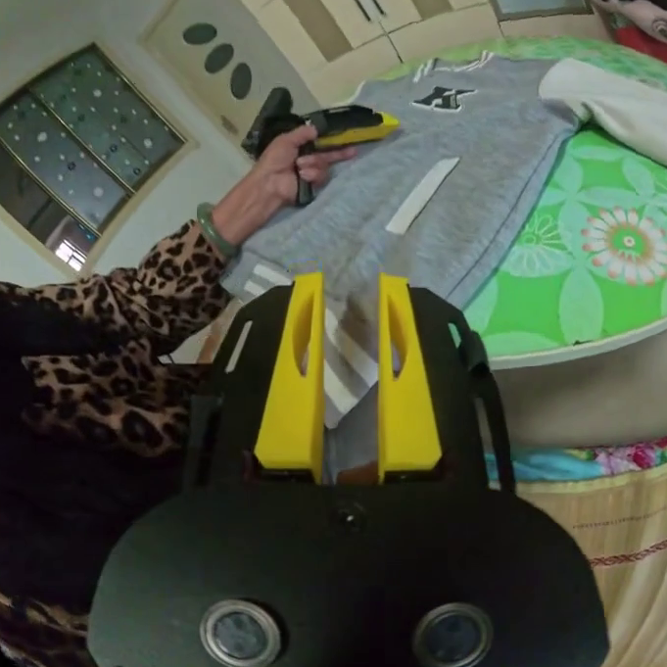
**Which one is more in the foreground, the spot at (358, 360) or the spot at (372, 202)?**
spot at (358, 360)

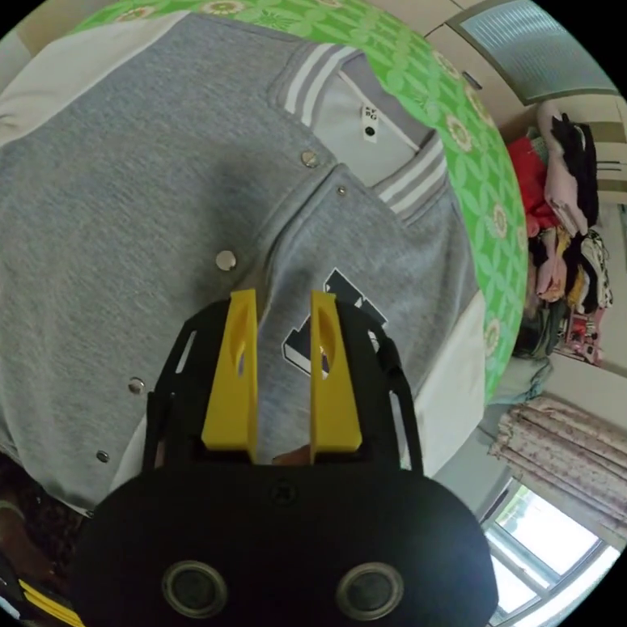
**Which one is more in the foreground, the spot at (161, 272) or the spot at (368, 263)?**
spot at (161, 272)

